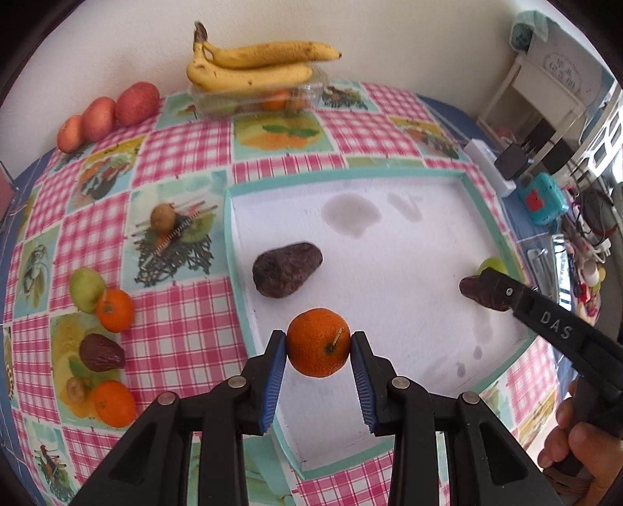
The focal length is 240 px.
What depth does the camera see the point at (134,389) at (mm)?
It's 135 mm away.
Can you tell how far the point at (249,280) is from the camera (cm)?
That's 18.2 cm.
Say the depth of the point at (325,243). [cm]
20.4 cm from the camera.
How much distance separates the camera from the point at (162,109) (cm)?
25.8 cm or so.
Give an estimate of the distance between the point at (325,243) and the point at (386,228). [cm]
That's roughly 6.4 cm.
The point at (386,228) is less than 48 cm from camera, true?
yes
